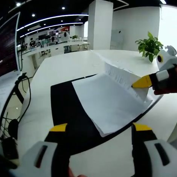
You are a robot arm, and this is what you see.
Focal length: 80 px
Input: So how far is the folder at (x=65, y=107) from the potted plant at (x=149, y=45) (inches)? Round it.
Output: approx 40 inches
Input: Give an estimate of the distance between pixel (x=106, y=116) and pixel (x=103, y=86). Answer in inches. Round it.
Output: roughly 6 inches
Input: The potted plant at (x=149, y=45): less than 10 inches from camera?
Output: No
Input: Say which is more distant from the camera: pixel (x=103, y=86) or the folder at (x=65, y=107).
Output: Pixel (x=103, y=86) lies farther out.
